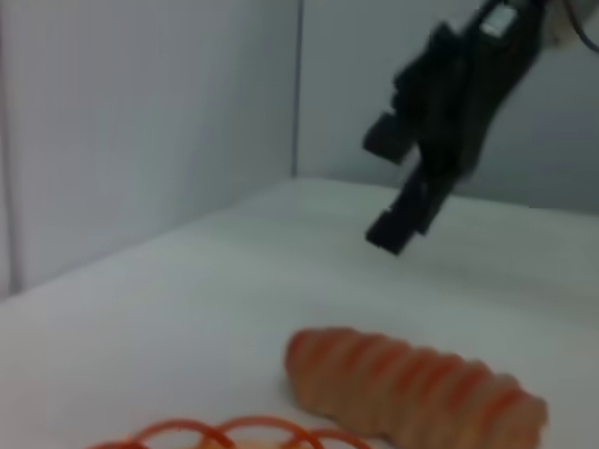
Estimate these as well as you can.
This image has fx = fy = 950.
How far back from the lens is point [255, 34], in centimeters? 81.1 cm.
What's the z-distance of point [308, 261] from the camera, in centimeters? 69.4 cm.
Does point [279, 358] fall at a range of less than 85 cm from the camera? Yes.
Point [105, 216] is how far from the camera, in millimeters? 688 mm.
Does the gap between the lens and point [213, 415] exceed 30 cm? Yes.
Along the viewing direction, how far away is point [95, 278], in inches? 25.9 in.
